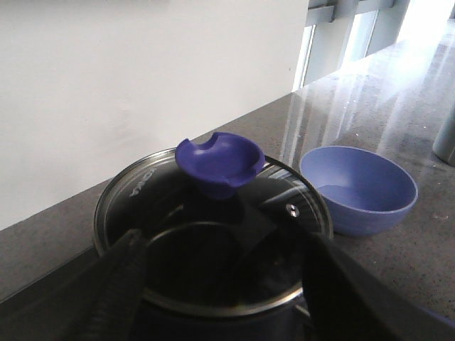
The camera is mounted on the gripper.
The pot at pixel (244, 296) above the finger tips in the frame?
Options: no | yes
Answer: no
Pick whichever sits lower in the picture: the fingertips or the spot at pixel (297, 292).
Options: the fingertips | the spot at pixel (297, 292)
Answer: the spot at pixel (297, 292)
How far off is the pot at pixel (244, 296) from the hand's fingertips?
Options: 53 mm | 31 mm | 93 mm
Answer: 93 mm
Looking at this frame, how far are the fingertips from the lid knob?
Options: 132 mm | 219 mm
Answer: 132 mm
